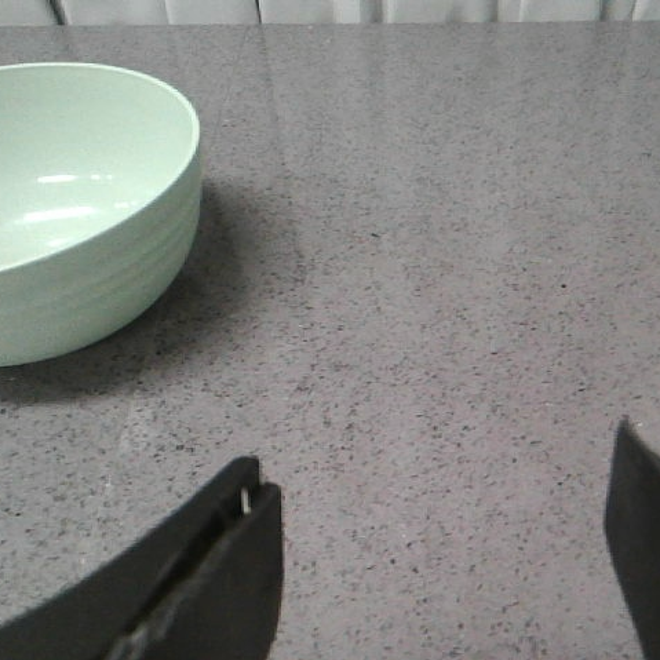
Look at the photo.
Ignoring left-right and up-down, how far ahead of the fingers along the gripper's pointing direction is the green bowl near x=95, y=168?
Around 32.5 cm

The green bowl: lateral and vertical shift needed to align the TCP?
20.9 cm to the left, 0.7 cm up

